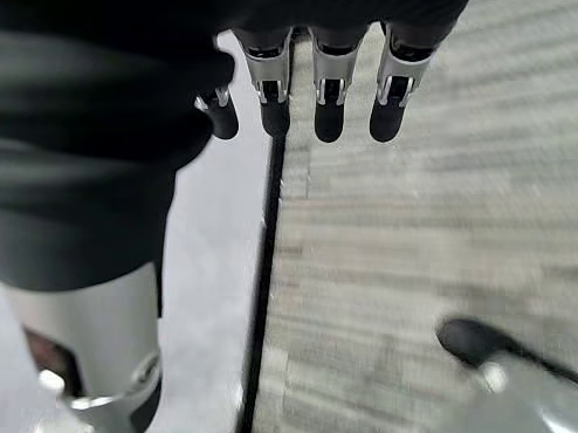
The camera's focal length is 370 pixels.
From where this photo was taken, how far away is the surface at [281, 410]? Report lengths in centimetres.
About 76.5 cm from the camera.
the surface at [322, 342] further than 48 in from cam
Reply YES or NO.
NO
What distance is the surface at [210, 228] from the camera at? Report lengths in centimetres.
Depth: 64.5 cm.
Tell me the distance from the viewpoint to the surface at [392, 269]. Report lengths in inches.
Around 26.9 in.
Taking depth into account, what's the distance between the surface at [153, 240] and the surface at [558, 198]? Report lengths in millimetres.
Approximately 651 mm.
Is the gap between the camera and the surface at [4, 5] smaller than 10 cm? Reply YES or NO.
YES
